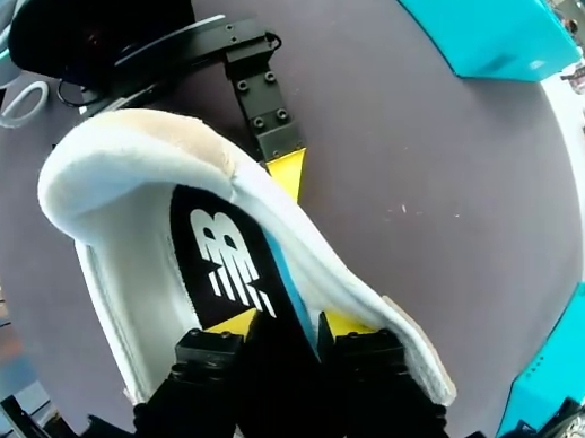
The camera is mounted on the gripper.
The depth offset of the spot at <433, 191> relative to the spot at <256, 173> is 3 in.
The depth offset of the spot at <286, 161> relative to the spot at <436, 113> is -2 in.
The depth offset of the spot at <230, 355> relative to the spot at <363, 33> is -4 in.
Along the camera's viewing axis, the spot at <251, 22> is 3 in out.
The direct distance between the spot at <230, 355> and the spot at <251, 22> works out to 5 in.
